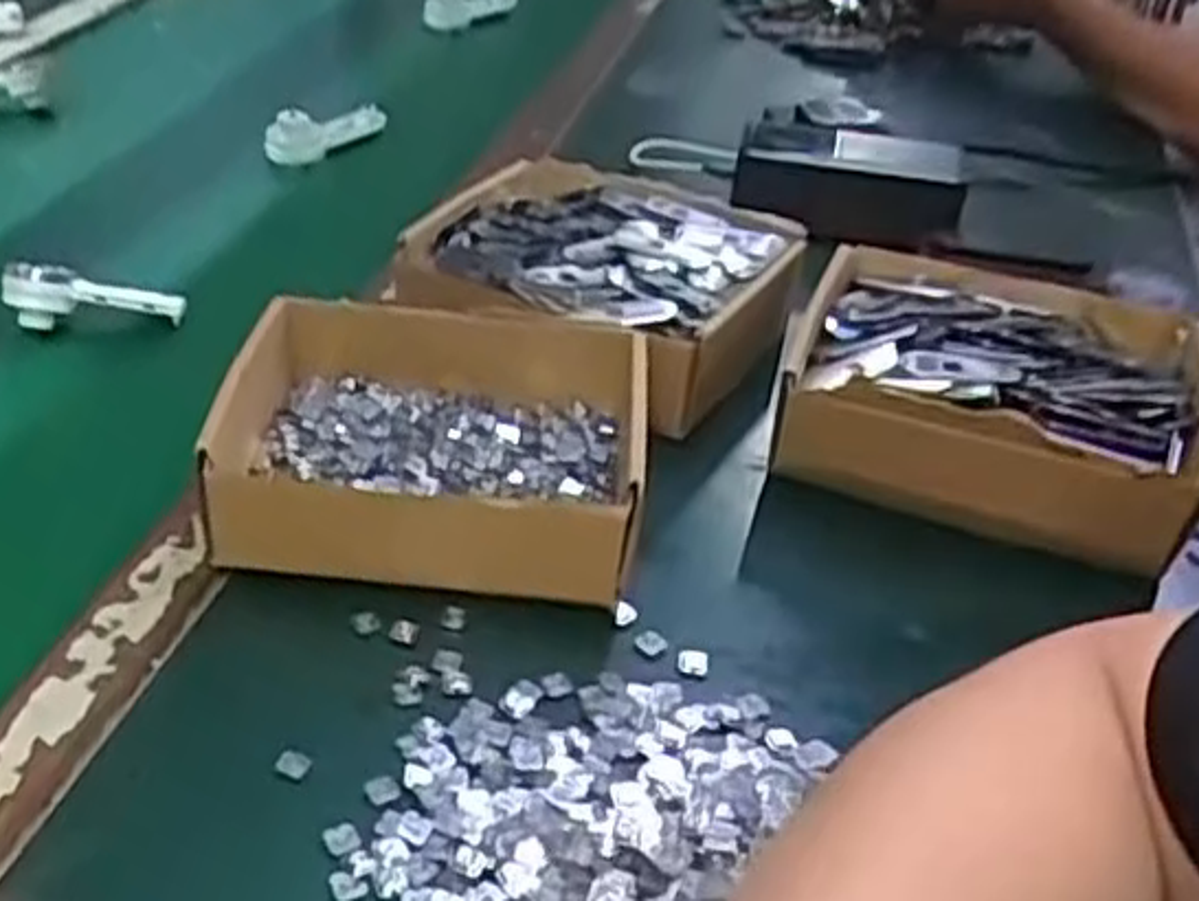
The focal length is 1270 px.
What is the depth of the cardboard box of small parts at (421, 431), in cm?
53.1
